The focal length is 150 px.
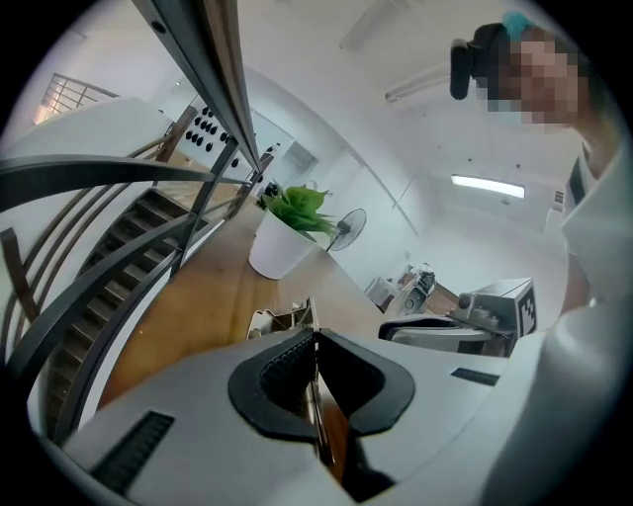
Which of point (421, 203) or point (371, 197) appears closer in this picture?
point (371, 197)

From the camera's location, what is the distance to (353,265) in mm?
2899

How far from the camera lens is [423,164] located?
2473 millimetres

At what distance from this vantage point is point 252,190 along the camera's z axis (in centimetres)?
343.3

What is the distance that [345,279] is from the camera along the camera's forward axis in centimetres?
63.9

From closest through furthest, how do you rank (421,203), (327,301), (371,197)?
1. (327,301)
2. (371,197)
3. (421,203)

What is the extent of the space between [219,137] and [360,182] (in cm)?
348.9

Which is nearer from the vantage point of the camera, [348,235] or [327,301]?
[327,301]

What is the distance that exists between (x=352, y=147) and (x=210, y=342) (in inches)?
103.14

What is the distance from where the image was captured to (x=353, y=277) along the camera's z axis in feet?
9.926

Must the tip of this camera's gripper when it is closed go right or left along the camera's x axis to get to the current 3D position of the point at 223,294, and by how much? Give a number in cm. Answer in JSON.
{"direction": "left", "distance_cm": 11.5}

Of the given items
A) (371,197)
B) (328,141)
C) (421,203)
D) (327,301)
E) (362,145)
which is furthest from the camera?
(328,141)

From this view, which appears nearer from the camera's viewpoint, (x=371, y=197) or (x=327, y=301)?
(x=327, y=301)

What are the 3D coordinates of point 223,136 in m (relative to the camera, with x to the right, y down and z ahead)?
(-2.239, -2.778, 2.687)

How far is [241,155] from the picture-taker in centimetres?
305.3

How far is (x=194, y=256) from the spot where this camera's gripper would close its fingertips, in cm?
18.3

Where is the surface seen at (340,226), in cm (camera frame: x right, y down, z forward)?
(38.1, -38.0, 222.8)

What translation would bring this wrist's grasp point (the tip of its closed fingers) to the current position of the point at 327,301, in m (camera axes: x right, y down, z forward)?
(0.019, 0.059, 0.207)

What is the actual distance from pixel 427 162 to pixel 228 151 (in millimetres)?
3579

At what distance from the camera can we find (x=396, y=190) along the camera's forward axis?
249.8cm

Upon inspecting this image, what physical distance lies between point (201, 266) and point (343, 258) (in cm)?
269.3

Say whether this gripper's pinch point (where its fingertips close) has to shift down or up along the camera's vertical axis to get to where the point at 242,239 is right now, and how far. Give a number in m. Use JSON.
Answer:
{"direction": "up", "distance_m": 0.080}

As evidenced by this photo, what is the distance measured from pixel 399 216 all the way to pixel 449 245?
1402mm

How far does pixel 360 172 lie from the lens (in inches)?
87.73

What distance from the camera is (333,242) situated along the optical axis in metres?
2.319

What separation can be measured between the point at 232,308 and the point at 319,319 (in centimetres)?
14.2

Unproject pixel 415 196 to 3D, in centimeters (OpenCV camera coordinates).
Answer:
(213.5, -118.5, 270.1)
